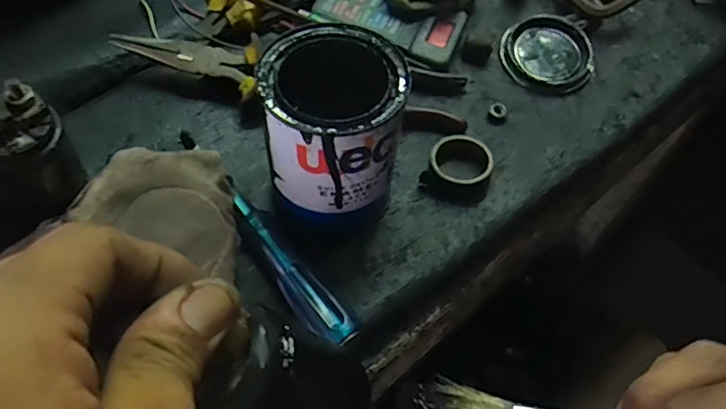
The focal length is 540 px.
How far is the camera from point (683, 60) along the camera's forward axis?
467 mm

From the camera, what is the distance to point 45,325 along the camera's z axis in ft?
0.358

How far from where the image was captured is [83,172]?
359mm

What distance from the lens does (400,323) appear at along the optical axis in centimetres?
35.0

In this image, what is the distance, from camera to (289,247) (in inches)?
13.21

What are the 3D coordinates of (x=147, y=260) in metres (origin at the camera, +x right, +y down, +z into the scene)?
(-0.063, 0.016, 0.158)

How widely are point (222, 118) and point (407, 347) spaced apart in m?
0.211

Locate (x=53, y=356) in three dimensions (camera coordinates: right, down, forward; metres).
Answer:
(-0.061, 0.030, 0.107)

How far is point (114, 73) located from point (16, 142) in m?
0.142

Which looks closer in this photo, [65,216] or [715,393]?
[715,393]

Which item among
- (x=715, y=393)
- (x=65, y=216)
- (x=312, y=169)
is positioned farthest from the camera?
(x=65, y=216)

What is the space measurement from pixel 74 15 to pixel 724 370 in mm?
491

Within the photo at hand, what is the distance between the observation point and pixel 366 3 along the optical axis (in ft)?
1.469

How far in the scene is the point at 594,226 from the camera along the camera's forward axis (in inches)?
31.99

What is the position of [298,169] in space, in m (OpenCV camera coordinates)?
(-0.036, -0.020, 0.303)

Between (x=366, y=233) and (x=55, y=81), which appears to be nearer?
(x=366, y=233)

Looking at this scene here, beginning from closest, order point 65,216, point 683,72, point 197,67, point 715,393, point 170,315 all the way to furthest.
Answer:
point 170,315 < point 715,393 < point 65,216 < point 197,67 < point 683,72

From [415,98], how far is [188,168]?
0.594 feet

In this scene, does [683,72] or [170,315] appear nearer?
[170,315]

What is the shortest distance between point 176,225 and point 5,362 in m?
0.230

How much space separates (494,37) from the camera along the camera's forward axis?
0.468 meters

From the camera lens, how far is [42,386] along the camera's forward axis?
0.333 feet

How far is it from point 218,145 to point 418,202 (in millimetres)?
151
